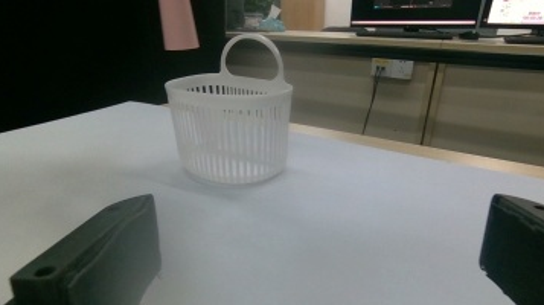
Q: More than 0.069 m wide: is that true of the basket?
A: yes
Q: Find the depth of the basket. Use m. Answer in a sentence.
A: The basket sits about 0.313 m away.
